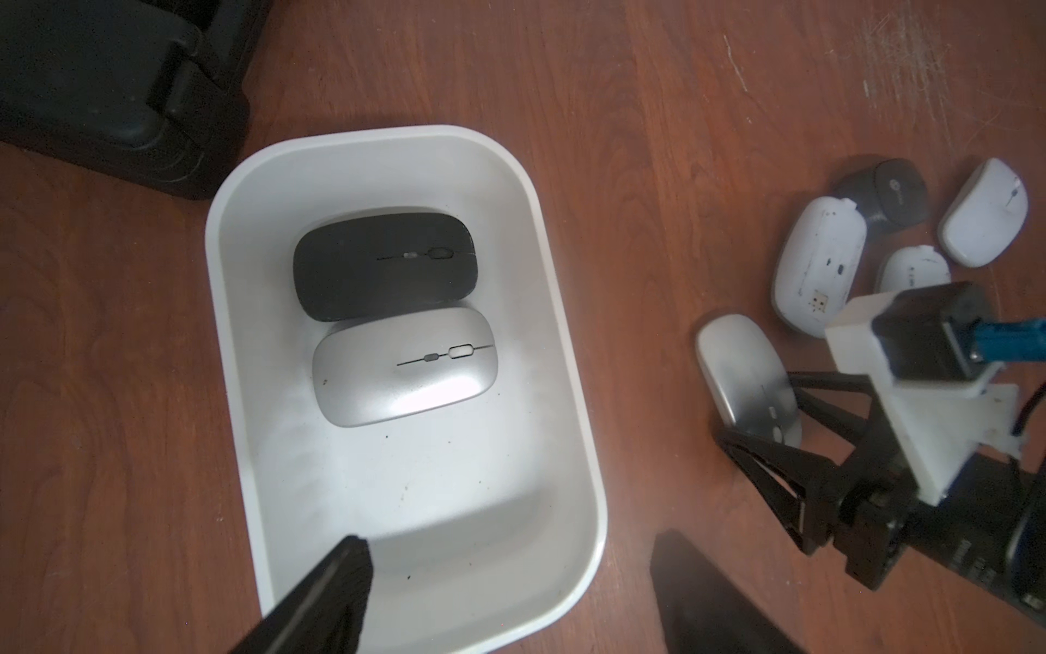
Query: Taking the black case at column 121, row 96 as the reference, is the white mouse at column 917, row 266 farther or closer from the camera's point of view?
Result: Farther
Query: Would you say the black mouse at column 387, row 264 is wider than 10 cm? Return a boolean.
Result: False
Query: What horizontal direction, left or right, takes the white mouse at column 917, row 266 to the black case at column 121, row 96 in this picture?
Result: Left
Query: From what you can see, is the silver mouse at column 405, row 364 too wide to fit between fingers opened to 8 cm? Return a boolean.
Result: False
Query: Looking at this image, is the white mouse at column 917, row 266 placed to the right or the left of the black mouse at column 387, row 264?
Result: Right
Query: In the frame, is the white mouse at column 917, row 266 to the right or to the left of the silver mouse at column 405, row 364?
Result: Right
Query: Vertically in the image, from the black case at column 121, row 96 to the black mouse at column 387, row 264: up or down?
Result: Down
